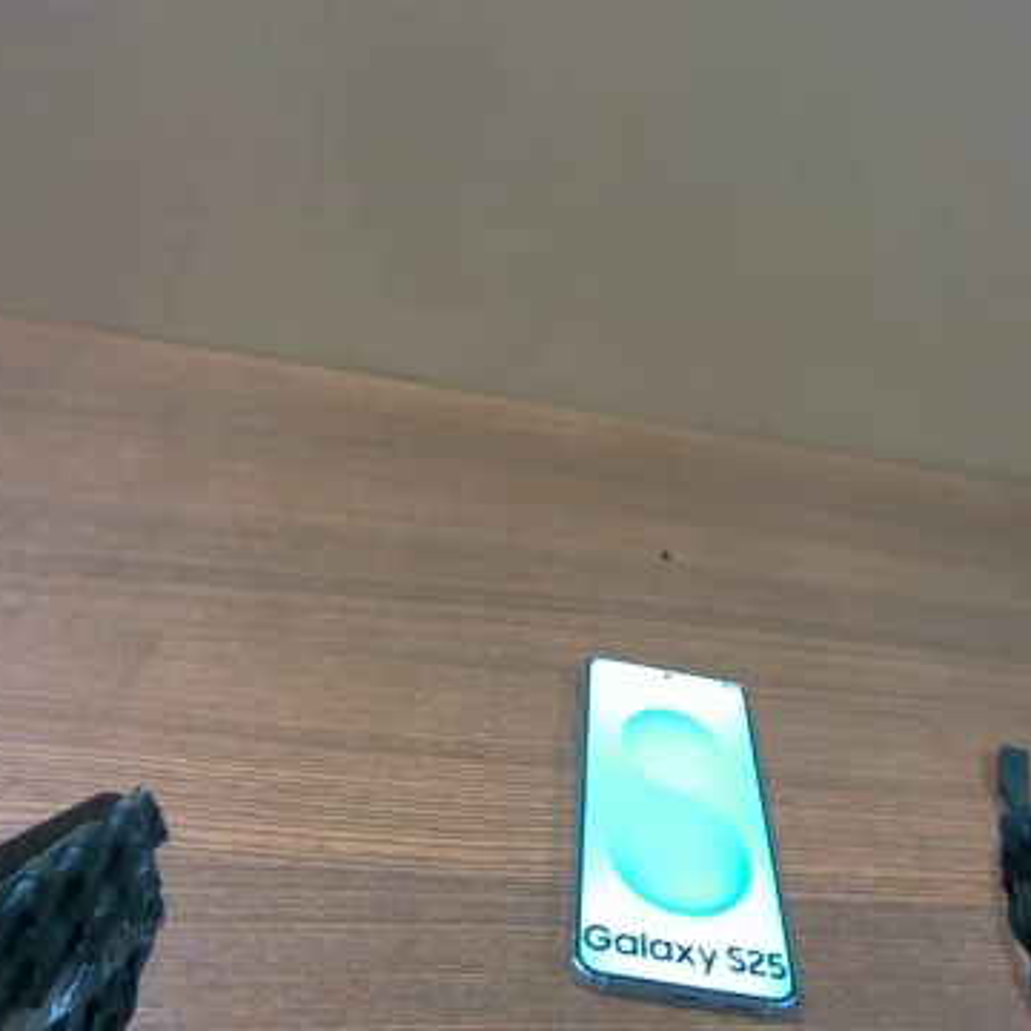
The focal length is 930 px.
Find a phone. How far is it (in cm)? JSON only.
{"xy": [677, 889], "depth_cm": 30.0}
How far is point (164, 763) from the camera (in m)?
0.306
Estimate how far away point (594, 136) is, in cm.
54.5
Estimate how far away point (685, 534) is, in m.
0.518
